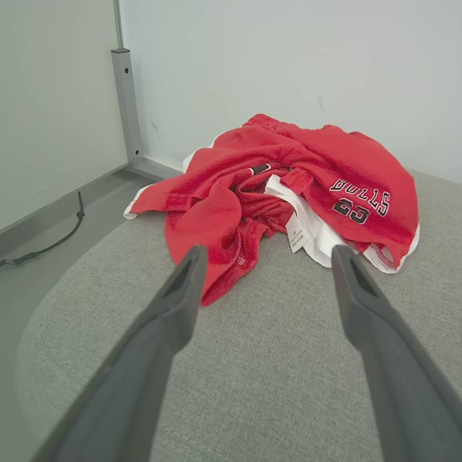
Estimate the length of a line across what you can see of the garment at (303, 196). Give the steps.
Physical span ≈ 23.9 cm
Edge pixels: (166, 221), (411, 178)
Span in pixels = √((411 − 166)² + (221 − 178)²) = 249 px
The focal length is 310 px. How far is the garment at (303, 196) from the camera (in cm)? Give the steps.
Depth = focal length × physical span ÷ span in pixels = 310 × 23.9 ÷ 249 = 29.8 cm
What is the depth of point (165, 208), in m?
0.308
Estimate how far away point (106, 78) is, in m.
0.730
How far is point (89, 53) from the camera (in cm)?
67.0
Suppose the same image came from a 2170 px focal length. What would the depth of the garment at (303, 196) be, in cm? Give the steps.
Depth = focal length × physical span ÷ span in pixels = 2170 × 23.9 ÷ 249 = 208.3 cm
